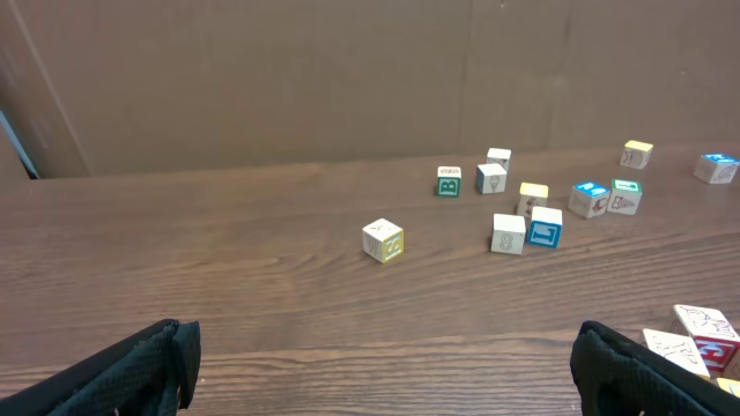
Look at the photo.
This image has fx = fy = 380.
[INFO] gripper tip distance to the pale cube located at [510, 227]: 31.7 cm.
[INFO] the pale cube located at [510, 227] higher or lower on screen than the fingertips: Higher.
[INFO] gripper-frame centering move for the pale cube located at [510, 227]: Right by 14.0 cm; down by 11.1 cm.
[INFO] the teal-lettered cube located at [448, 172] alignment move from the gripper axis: Right by 9.9 cm; down by 10.1 cm.
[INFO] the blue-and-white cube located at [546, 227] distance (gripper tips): 33.8 cm.
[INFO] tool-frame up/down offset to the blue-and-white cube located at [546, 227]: Down by 11.2 cm.
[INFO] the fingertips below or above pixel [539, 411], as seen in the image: Above.
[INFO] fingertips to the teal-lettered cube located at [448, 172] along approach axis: 38.9 cm.
